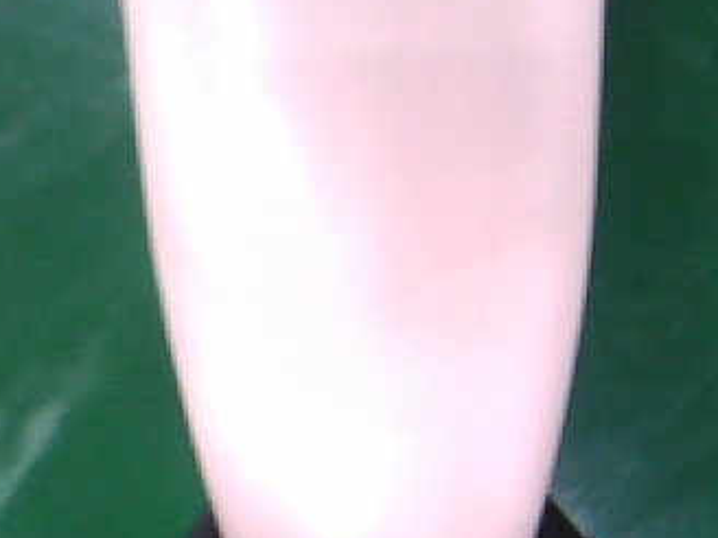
Question: Does point [611, 33] appear deeper in the image than point [158, 410]? Yes or no?
Answer: no

Question: Does point [42, 1] appear deeper in the image than point [331, 309]? Yes or no?
Answer: yes

Question: Does point [414, 429] appear deeper in the image than point [697, 278]? Yes or no?
Answer: no

